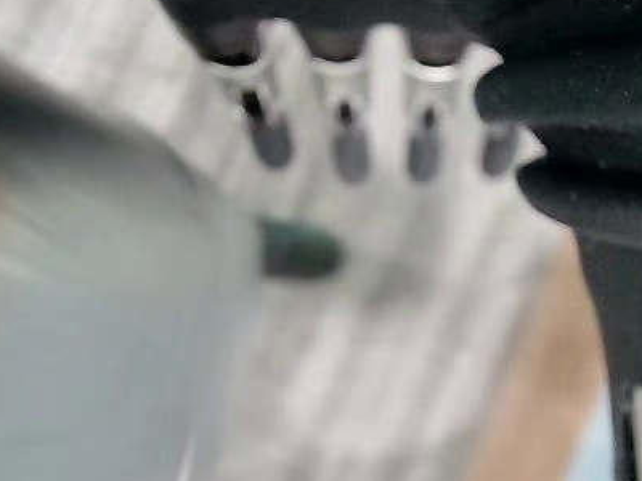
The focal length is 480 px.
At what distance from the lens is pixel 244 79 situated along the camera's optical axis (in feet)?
0.464

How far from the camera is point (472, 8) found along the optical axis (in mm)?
70

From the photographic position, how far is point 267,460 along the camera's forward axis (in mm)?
543

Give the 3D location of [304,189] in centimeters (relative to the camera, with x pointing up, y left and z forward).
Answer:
(5.5, 1.6, 54.1)

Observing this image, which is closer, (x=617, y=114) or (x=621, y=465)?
(x=617, y=114)

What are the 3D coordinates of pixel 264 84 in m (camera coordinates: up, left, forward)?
(0.045, 0.016, 0.146)

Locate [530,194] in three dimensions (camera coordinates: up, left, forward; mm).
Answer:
(8, -36, 81)

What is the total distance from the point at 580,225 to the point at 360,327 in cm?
49.6

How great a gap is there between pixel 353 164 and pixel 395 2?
0.091 metres

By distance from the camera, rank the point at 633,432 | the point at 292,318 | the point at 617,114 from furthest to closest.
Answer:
the point at 292,318, the point at 633,432, the point at 617,114

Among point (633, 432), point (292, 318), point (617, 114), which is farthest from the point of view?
point (292, 318)

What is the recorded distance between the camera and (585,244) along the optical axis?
3.24 inches

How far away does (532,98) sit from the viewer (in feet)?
0.215

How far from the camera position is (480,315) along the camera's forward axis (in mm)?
556

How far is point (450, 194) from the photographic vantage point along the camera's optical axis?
0.570 meters

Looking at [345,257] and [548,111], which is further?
[345,257]

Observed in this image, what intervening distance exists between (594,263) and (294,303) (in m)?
0.473

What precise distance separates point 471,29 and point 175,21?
68 mm

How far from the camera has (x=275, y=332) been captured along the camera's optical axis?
540 mm

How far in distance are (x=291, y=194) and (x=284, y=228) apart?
0.123 feet

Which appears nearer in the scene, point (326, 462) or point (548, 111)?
point (548, 111)

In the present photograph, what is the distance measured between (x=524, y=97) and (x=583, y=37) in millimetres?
10

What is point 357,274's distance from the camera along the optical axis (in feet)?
1.820
